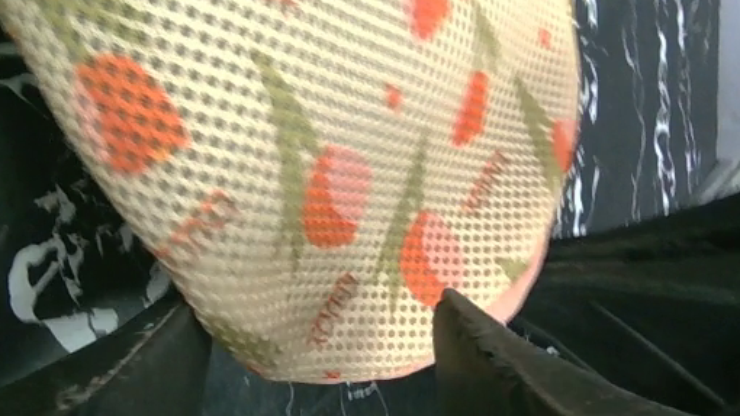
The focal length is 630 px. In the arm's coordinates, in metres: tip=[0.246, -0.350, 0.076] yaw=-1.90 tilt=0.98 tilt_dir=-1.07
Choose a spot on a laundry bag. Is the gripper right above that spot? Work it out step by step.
Laundry bag: at (290, 25)
Going straight down, the gripper lands at: (319, 297)
Gap right in the picture ~ -0.011 m
Gap up in the picture ~ 0.062 m
Picture right, in the arm's axes = (cos(yaw), sin(yaw)) = (cos(-1.90), sin(-1.90)) = (-0.323, -0.946)
Picture up, in the arm's axes = (-sin(yaw), cos(yaw)) = (0.946, -0.323)
Move = gap right * picture right + gap up * picture up = -0.011 * (-0.323, -0.946) + 0.062 * (0.946, -0.323) = (0.062, -0.010) m
New position = tip + move = (0.246, -0.350) + (0.062, -0.010) = (0.308, -0.360) m
Length of the move = sqrt(0.062**2 + (-0.010)**2) = 0.063 m
Lined up (within 0.02 m)? 0.063 >= 0.02, so no
